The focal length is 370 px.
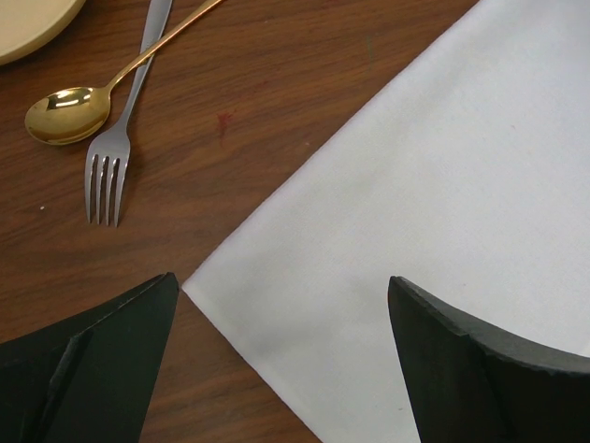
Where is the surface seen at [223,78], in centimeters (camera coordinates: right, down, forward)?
(-5.3, -10.6, 27.1)

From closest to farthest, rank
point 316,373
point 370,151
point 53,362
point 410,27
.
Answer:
point 53,362, point 316,373, point 370,151, point 410,27

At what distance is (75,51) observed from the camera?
0.876 feet

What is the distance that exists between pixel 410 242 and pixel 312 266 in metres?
0.072

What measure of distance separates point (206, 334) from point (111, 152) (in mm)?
134

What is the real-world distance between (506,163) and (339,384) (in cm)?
20.2

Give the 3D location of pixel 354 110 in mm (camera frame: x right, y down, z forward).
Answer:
(45, -83, 273)

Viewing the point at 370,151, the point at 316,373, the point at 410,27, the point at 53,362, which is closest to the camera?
the point at 53,362

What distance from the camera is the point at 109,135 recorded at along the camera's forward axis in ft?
0.795

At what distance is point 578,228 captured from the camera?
26.4cm

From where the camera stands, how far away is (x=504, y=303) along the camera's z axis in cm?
25.3

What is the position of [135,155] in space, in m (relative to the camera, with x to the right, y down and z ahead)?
(-0.112, -0.046, 0.258)

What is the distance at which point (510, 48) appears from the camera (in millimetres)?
288

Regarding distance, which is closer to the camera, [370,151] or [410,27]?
[370,151]

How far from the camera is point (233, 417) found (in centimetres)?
23.3

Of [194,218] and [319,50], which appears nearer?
[194,218]

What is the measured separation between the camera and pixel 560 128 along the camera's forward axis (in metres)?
0.277

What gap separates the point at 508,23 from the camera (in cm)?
29.2

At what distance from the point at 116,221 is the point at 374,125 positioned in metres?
0.194

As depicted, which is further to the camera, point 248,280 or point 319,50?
point 319,50

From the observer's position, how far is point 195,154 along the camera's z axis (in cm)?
26.0

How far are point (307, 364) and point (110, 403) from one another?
0.161 m

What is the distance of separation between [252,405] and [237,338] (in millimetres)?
44
